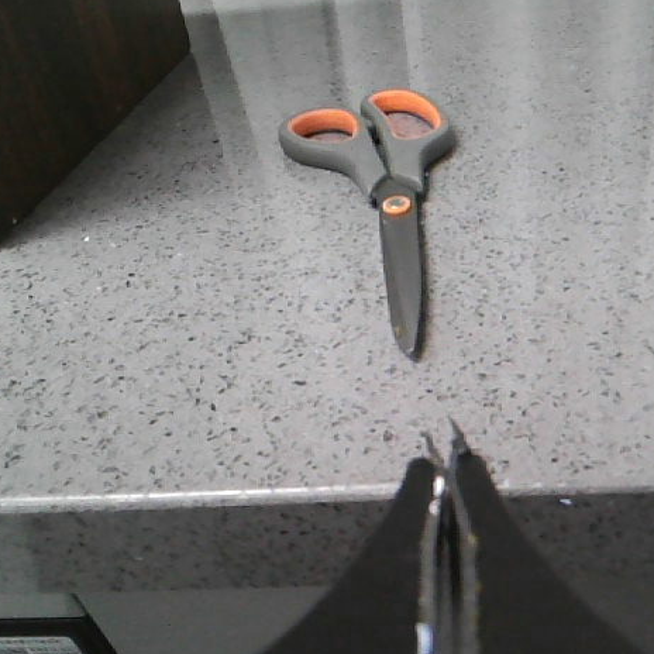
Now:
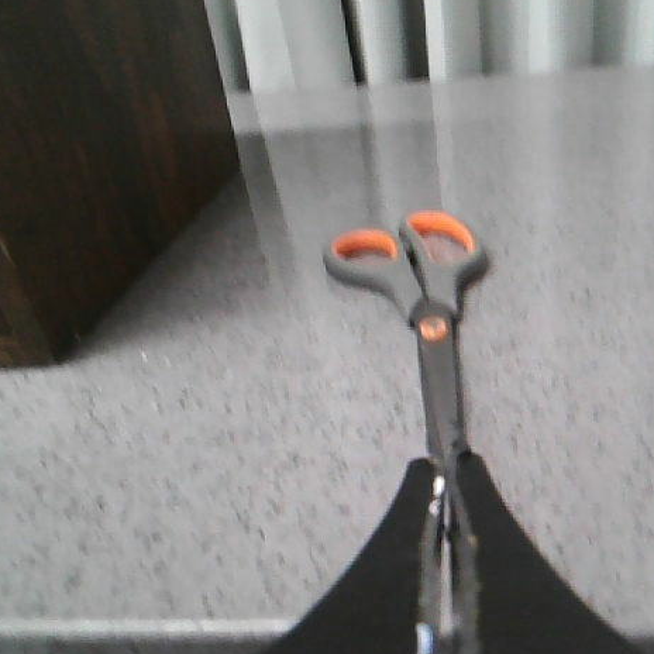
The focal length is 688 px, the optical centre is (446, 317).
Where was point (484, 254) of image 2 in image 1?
[451, 131]
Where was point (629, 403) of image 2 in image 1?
[600, 274]
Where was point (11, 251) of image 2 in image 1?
out of view
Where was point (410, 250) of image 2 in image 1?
[373, 128]
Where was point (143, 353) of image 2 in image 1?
[86, 236]
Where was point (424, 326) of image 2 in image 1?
[387, 204]
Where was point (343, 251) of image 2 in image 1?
[301, 131]
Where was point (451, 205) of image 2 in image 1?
[418, 83]
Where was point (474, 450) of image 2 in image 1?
[437, 323]
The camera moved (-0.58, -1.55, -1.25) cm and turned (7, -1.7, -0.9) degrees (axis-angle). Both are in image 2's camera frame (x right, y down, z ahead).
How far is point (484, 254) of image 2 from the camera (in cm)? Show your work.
In image 1: (451, 131)
Lens distortion: small
Corrected for the turn = (451, 131) rotated by (-7, 1.7, 0.9) degrees = (473, 219)
Parallax in y = 219 − 254 = -35 px
Pixels from centre = 219 − 317 = -98 px
Depth = (focal length × move down − pixels from centre × move ahead) ÷ parallax = (688 × (-1.55) − (-98) × (-1.25)) ÷ (-35) = (-1066.4 − 122.5) ÷ (-35) = -1188.9 ÷ (-35) = 34.0 cm
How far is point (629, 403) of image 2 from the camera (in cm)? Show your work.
In image 1: (600, 274)
Lens distortion: small
Corrected for the turn = (600, 274) rotated by (-7, 1.7, 0.9) degrees = (622, 361)
Parallax in y = 361 − 403 = -42 px
Pixels from centre = 361 − 317 = 44 px
Depth = (focal length × move down − pixels from centre × move ahead) ÷ parallax = (688 × (-1.55) − 44 × (-1.25)) ÷ (-42) = (-1066.4 − (-55)) ÷ (-42) = -1011.4 ÷ (-42) = 24.1 cm
